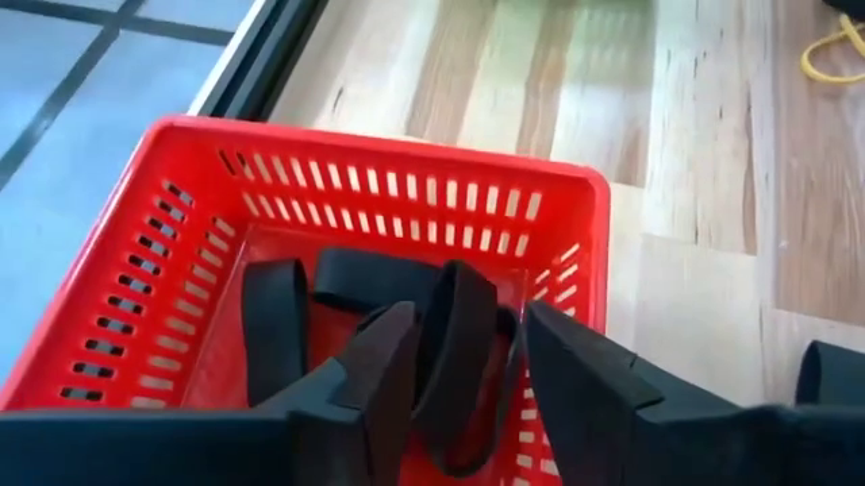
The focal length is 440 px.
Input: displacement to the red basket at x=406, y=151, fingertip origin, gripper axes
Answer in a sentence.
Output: It's 1.9 centimetres to the left, 3.6 centimetres up and 4.2 centimetres forward.
